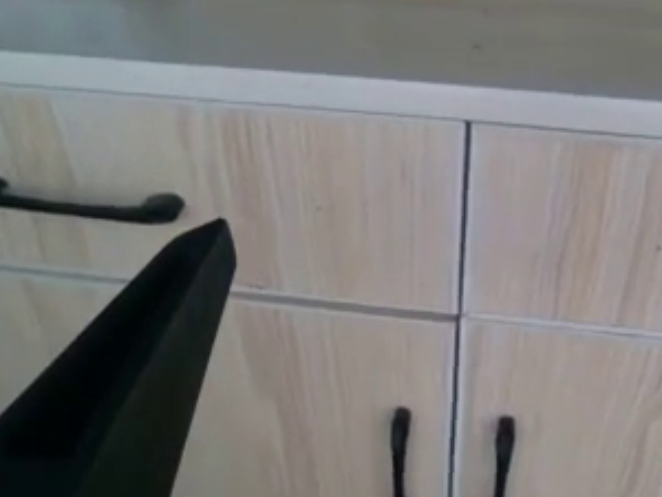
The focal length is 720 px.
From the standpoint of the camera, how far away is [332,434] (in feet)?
1.747

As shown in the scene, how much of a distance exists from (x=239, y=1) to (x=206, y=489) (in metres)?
0.387

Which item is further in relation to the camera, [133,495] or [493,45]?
[493,45]

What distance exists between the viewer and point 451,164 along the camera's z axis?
14.23 inches

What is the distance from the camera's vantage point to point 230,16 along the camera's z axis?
417 millimetres

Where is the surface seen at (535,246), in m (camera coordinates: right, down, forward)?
(0.111, -0.001, 0.384)

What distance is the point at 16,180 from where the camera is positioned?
43.9 centimetres

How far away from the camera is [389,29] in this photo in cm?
39.7

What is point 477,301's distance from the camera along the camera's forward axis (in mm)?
420

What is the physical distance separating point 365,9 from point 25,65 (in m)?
0.177

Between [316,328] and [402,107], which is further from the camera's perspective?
[316,328]

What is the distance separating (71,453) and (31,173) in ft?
1.250

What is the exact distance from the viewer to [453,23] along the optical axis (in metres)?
0.399

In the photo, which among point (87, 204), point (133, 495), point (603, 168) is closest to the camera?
point (133, 495)

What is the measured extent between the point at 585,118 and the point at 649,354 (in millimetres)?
174

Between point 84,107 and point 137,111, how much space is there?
28mm

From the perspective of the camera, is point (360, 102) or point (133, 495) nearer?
point (133, 495)

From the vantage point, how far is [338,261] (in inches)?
16.60

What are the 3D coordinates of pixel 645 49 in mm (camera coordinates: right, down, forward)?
(167, -107, 365)

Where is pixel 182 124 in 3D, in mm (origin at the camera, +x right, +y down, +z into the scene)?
(-73, -62, 386)

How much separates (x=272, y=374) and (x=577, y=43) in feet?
0.955

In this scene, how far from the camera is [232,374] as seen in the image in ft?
1.687

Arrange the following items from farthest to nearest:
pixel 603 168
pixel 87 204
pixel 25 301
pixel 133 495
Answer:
pixel 25 301, pixel 87 204, pixel 603 168, pixel 133 495
